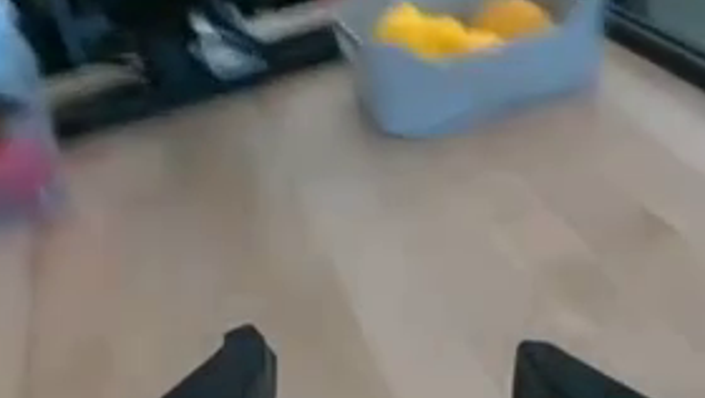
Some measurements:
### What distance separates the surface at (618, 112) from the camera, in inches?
Roughly 23.5 inches.

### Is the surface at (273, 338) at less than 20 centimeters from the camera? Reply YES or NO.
NO.

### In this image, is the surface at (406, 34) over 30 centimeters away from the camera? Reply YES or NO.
YES.

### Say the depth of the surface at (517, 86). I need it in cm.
Somewhere near 62.4 centimeters.

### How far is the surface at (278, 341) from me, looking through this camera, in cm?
Maybe 45.0 centimeters.

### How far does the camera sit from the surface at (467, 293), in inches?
17.9 inches, roughly.

